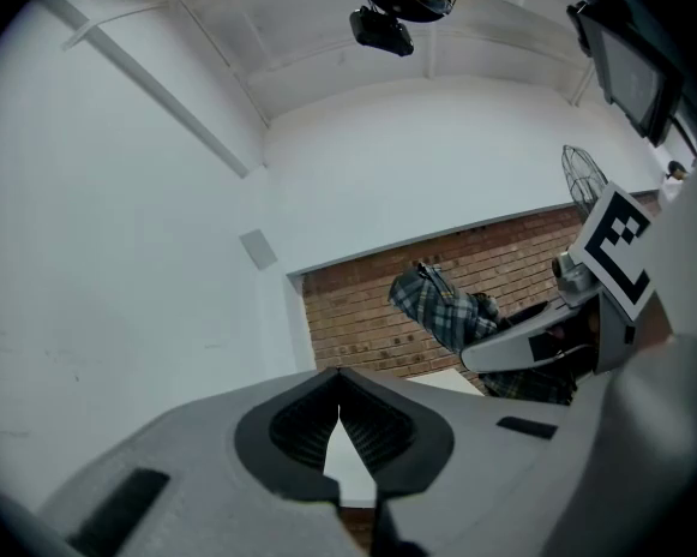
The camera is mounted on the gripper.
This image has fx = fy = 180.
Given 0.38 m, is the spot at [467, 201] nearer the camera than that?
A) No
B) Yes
A
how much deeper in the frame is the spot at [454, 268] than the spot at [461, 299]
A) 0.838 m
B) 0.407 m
A
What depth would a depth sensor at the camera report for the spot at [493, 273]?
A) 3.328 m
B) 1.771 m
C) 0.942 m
C
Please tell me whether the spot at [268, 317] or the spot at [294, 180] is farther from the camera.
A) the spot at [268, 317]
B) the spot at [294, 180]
B
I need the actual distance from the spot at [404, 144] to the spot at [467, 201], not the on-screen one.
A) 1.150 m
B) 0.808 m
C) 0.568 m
C
